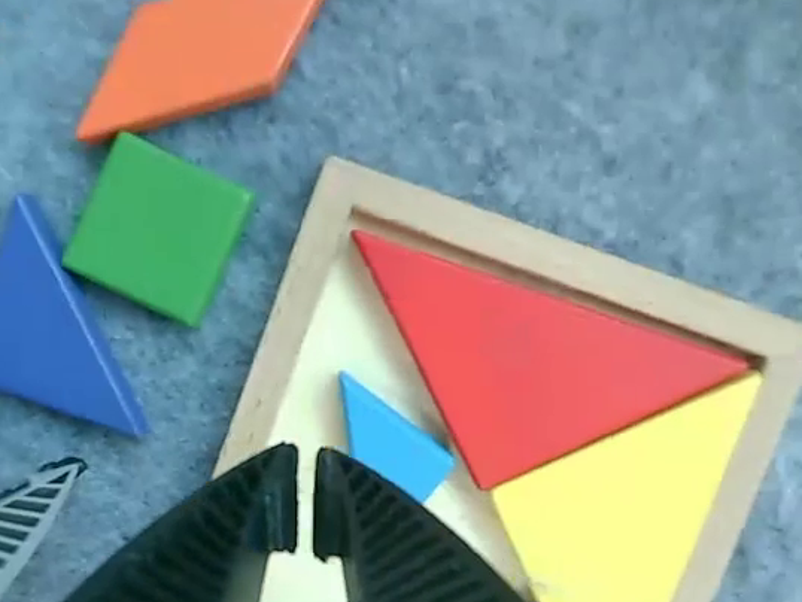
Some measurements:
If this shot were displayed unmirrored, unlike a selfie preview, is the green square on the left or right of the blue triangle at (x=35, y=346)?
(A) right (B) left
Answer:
A
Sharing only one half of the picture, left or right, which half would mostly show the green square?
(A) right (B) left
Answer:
B
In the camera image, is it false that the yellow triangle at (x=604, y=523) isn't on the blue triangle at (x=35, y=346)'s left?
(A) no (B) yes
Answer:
A
